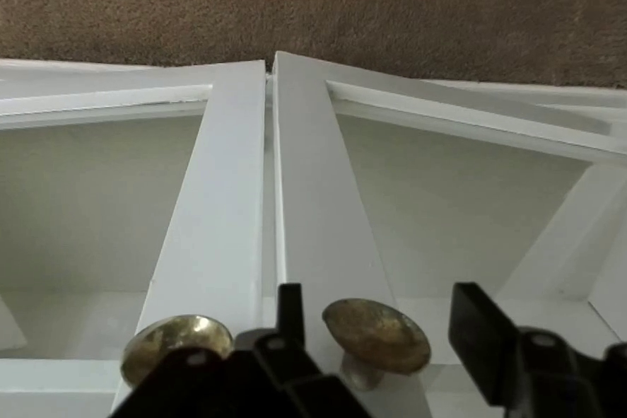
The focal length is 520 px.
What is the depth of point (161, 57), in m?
0.678
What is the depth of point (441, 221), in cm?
72.5
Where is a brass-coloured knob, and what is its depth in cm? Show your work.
Position in the image: (193, 330)
Edges: (122, 361), (226, 327)
Size in the image = sqrt((226 - 122)^2 + (361 - 327)^2) = 109 px
Actual size ≈ 3.9 cm
Depth = focal length * actual size / size in the image = 520 * 3.9 / 109 = 18.6 cm
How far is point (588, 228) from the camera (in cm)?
73.0
